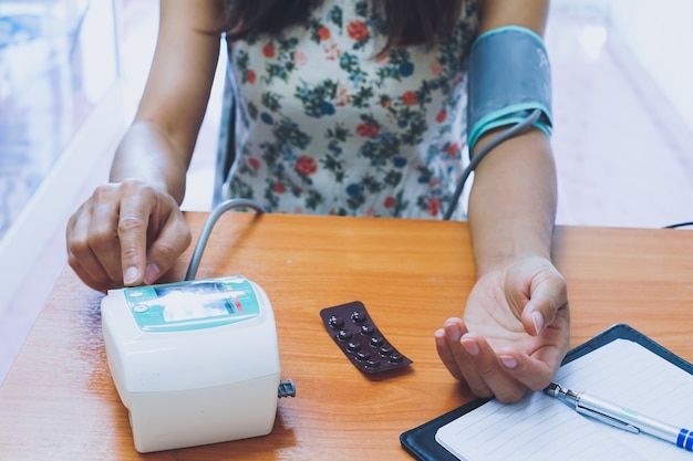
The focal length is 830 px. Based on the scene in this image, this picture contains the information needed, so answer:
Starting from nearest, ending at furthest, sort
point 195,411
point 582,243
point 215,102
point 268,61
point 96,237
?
point 195,411 → point 96,237 → point 582,243 → point 268,61 → point 215,102

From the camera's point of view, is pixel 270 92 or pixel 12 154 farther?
pixel 12 154

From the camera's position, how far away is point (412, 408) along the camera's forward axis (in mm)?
664

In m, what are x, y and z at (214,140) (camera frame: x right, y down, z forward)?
(-0.45, -0.30, 2.80)

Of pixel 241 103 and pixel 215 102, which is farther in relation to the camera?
pixel 215 102

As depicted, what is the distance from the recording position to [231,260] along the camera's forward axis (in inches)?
33.3

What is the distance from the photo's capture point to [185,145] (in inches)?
40.2

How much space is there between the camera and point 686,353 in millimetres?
745

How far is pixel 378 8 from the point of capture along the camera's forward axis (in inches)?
43.2

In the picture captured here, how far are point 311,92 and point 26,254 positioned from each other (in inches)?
48.8

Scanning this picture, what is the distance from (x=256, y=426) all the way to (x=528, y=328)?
0.23 m

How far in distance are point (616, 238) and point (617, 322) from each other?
6.7 inches

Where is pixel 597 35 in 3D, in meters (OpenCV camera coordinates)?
(1.16, -0.90, 3.82)

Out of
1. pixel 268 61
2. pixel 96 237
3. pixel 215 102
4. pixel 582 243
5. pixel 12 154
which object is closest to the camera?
pixel 96 237

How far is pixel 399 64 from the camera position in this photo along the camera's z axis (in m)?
1.11

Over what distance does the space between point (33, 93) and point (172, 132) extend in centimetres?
149

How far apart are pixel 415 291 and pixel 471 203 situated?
7.2 inches

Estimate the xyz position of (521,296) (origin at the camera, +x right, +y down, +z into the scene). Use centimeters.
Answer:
(15, 6, 73)

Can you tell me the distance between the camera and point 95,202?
0.77 m

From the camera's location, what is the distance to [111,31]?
2.85 meters

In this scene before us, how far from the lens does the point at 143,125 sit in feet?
3.24

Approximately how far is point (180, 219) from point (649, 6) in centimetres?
320

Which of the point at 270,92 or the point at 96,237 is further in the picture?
the point at 270,92
